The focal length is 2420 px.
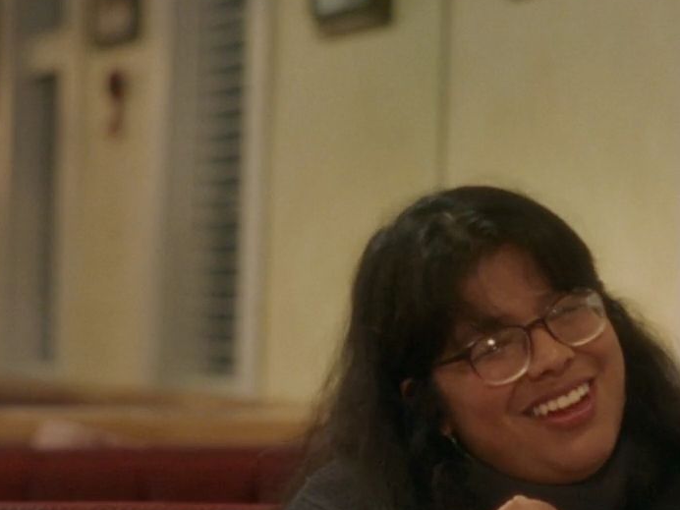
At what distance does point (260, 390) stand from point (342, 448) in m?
3.59

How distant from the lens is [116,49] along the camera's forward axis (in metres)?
7.23

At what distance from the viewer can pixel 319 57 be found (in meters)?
5.52

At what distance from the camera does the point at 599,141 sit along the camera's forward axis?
4131 millimetres

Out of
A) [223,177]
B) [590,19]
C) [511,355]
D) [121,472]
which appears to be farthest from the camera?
[223,177]

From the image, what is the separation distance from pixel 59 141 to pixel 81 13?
1.54 ft

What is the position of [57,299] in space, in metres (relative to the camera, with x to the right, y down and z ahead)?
(-0.91, 0.14, 7.84)

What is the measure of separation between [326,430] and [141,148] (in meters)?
4.76

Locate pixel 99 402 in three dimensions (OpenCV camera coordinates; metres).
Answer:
(-0.62, 0.38, 6.26)

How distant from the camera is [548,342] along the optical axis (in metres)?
2.16

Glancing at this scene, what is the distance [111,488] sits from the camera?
11.5ft

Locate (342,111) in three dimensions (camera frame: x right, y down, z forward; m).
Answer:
(0.01, -0.32, 5.38)

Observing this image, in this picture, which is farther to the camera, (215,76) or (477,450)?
(215,76)

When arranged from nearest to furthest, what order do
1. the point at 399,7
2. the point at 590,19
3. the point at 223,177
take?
the point at 590,19 → the point at 399,7 → the point at 223,177

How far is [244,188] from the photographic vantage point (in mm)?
6050

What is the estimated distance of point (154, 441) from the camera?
199 inches

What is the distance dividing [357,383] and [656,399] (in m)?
0.29

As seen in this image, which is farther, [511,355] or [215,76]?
[215,76]

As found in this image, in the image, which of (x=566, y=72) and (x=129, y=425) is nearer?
(x=566, y=72)

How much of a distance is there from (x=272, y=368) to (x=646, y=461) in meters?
3.56

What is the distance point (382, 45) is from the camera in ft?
16.8

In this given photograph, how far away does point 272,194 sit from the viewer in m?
5.79

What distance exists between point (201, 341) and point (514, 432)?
14.7ft
